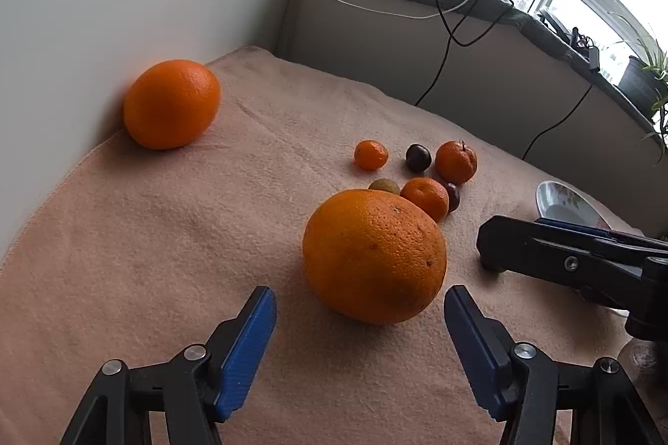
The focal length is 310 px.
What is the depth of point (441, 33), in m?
0.42
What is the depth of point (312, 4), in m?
0.42
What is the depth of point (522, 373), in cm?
6.4
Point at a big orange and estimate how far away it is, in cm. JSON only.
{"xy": [373, 256], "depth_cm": 12.4}
